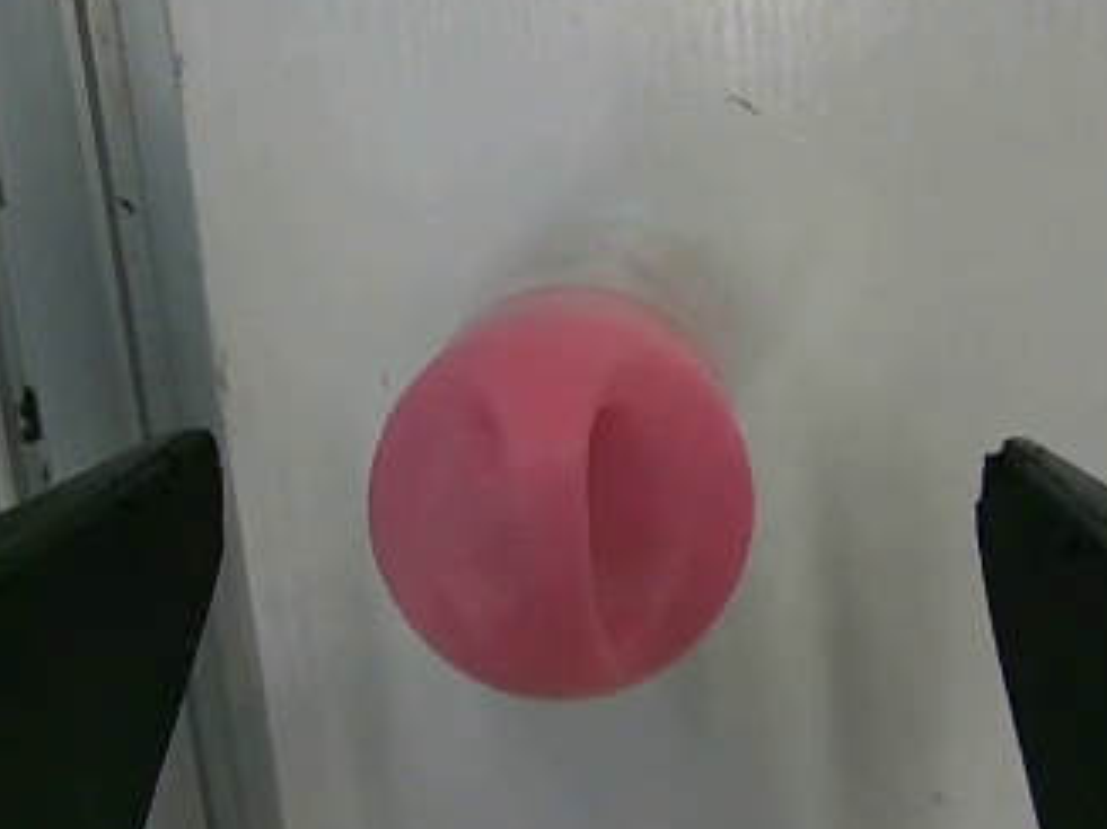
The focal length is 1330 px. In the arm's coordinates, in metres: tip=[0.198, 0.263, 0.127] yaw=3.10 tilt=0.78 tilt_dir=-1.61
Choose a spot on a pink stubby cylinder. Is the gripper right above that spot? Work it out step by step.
Pink stubby cylinder: at (560, 482)
Where the gripper would land: (593, 465)
Gap right in the image ~ -0.002 m
Gap up in the image ~ 0.002 m
Image right, in the arm's axes = (cos(yaw), sin(yaw)) = (cos(3.10), sin(3.10)) = (-0.999, 0.042)
Image up, in the arm's axes = (-sin(yaw), cos(yaw)) = (-0.042, -0.999)
Move = gap right * image right + gap up * image up = -0.002 * (-0.999, 0.042) + 0.002 * (-0.042, -0.999) = (0.002, -0.002) m
Goal = tip + move = (0.198, 0.263) + (0.002, -0.002) = (0.200, 0.261) m
Length of the move = sqrt(0.002**2 + (-0.002)**2) = 0.003 m
Lined up (within 0.02 m)? 0.003 < 0.02, so yes
